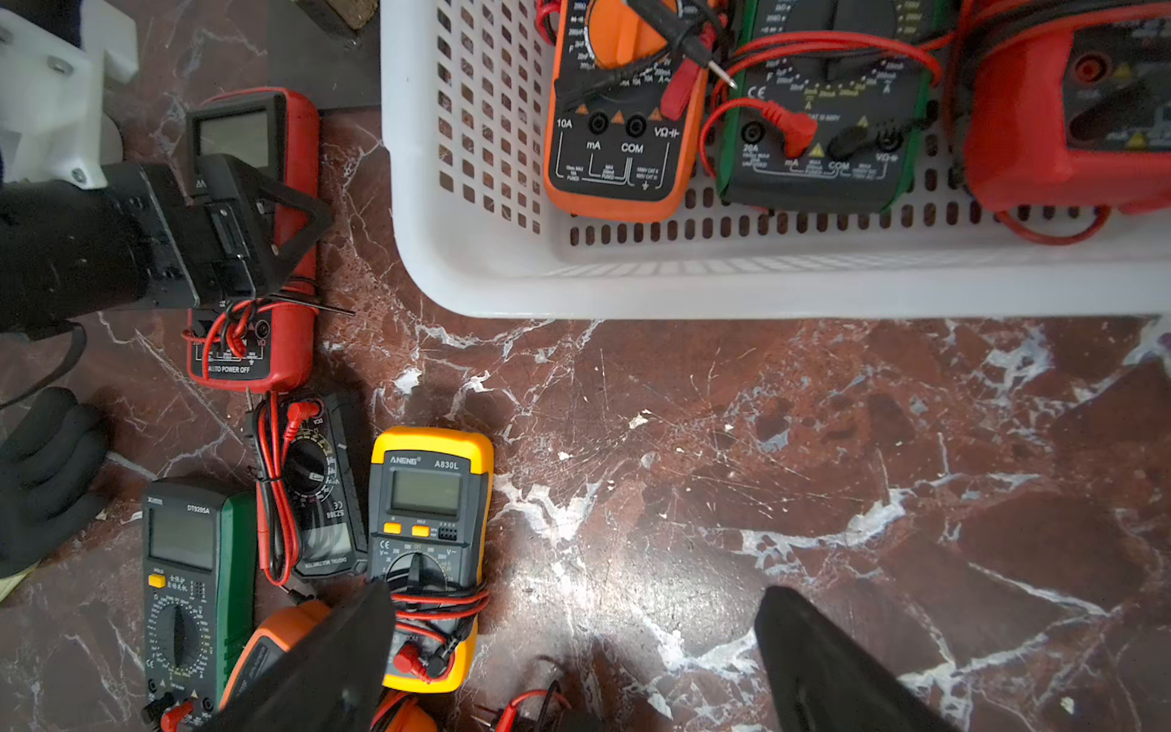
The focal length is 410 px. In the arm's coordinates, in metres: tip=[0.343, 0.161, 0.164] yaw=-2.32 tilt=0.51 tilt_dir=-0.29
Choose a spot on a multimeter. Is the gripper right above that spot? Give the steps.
Multimeter: pixel (291, 158)
Going straight down, the gripper lands at: (638, 456)
Gap right in the picture ≈ -0.221 m
Gap up in the picture ≈ 0.176 m
Picture right, in the arm's axes = (cos(yaw), sin(yaw)) = (cos(-2.32), sin(-2.32)) = (-0.681, -0.732)
Picture up, in the arm's axes = (-sin(yaw), cos(yaw)) = (0.732, -0.681)
Move = gap right * picture right + gap up * picture up = -0.221 * (-0.681, -0.732) + 0.176 * (0.732, -0.681) = (0.279, 0.042) m
Goal = tip + move = (0.343, 0.161) + (0.279, 0.042) = (0.622, 0.203) m
Length of the move = sqrt(0.279^2 + 0.042^2) = 0.282 m
Lined up (within 0.02 m)? 0.282 >= 0.02, so no
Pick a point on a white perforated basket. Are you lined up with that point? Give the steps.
White perforated basket: pixel (481, 272)
Going straight down, the gripper lands at: (638, 456)
Gap right in the picture ≈ -0.056 m
Gap up in the picture ≈ 0.086 m
Picture right, in the arm's axes = (cos(yaw), sin(yaw)) = (cos(-2.32), sin(-2.32)) = (-0.681, -0.732)
Picture up, in the arm's axes = (-sin(yaw), cos(yaw)) = (0.732, -0.681)
Move = gap right * picture right + gap up * picture up = -0.056 * (-0.681, -0.732) + 0.086 * (0.732, -0.681) = (0.101, -0.018) m
Goal = tip + move = (0.343, 0.161) + (0.101, -0.018) = (0.444, 0.143) m
Length of the move = sqrt(0.101^2 + (-0.018)^2) = 0.103 m
Lined up (within 0.02 m)? 0.103 >= 0.02, so no
